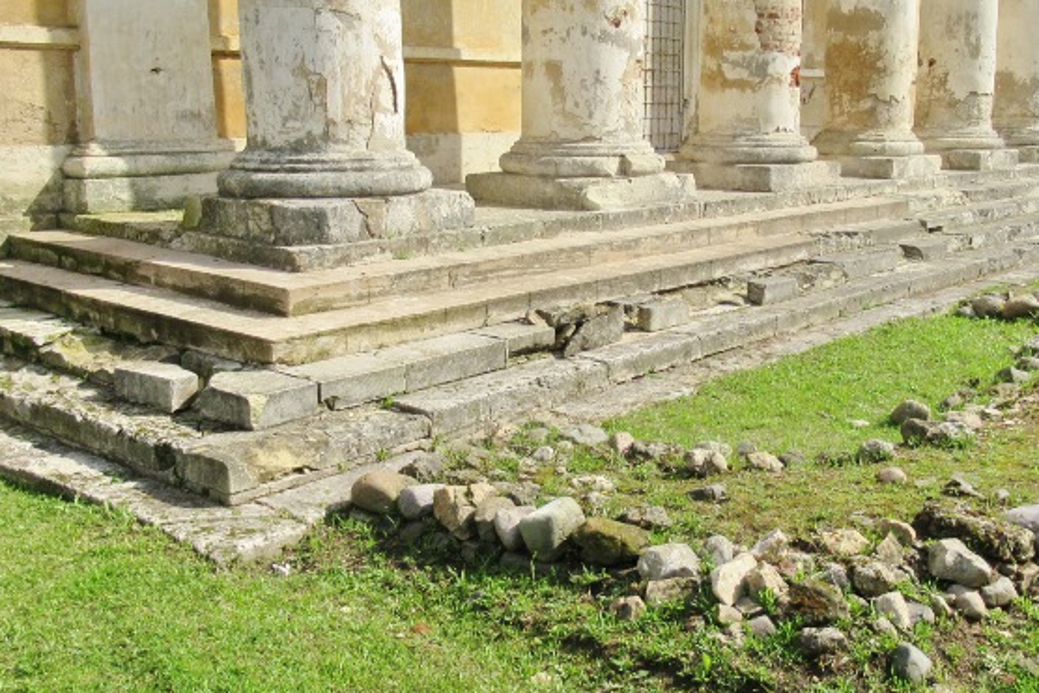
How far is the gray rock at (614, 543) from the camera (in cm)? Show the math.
Endpoints: (574, 535), (642, 552)
True size ≈ 24.5 cm
Apparent size = sqrt((642 - 574)^2 + (552 - 535)^2) = 70 px
Focal length ≈ 1060 px
Distance from the camera = focal length * true size / apparent size = 1060 * 24.5 / 70 = 371.0 cm
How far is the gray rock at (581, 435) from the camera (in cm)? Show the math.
Endpoints: (560, 430), (608, 440)
True size ≈ 23.6 cm
Apparent size = sqrt((608 - 560)^2 + (440 - 430)^2) = 49 px
Distance from the camera = focal length * true size / apparent size = 1060 * 23.6 / 49 = 510.5 cm
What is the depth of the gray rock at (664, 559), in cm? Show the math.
Endpoints: (636, 563), (699, 559)
True size ≈ 21.3 cm
Apparent size = sqrt((699 - 636)^2 + (563 - 559)^2) = 63 px
Distance from the camera = focal length * true size / apparent size = 1060 * 21.3 / 63 = 358.4 cm
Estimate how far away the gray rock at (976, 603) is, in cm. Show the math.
Endpoints: (946, 599), (1000, 599)
True size ≈ 17.4 cm
Apparent size = 1000 - 946 = 54 px
Distance from the camera = focal length * true size / apparent size = 1060 * 17.4 / 54 = 341.6 cm
